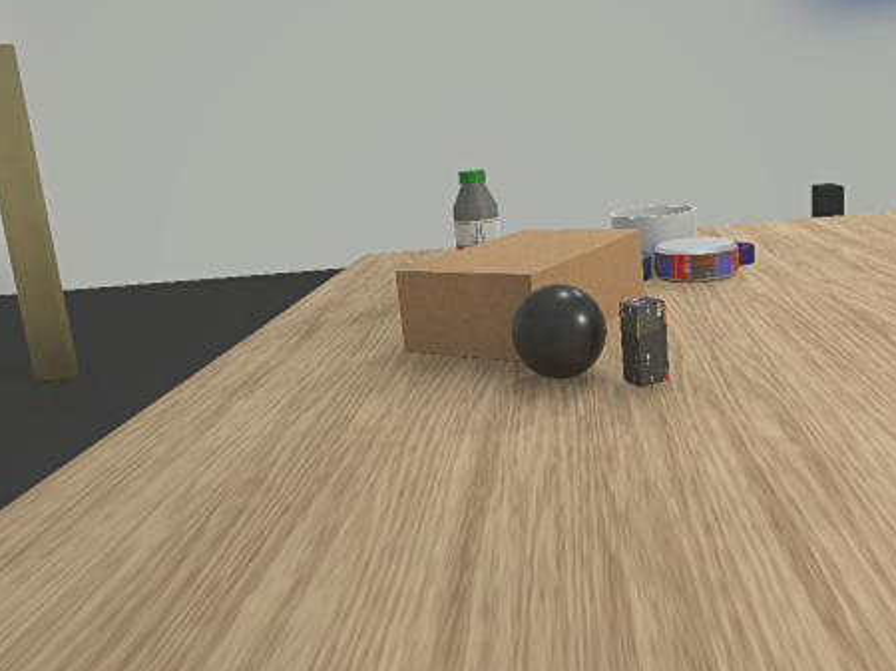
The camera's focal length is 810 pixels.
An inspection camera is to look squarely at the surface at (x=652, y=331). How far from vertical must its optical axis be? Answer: 90 deg
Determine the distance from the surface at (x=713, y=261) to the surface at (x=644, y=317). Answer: 32.4 centimetres
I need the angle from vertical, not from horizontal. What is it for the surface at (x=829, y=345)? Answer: 90 deg
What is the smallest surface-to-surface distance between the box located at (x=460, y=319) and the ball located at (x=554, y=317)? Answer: 0.5 centimetres
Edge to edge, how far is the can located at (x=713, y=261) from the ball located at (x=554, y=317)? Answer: 27.2 centimetres
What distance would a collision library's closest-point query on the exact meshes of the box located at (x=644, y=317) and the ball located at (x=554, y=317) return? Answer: 1.3 centimetres
